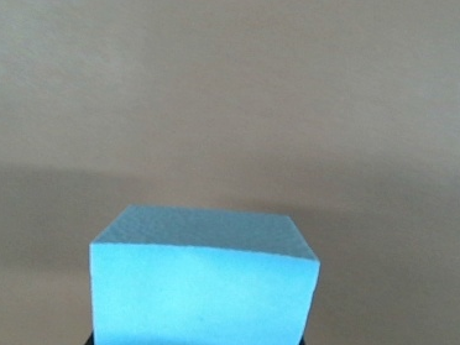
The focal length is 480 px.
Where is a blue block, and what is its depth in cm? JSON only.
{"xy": [204, 291], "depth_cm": 12.1}
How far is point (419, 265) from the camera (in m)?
0.317
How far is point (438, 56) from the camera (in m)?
0.297
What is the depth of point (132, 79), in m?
0.290
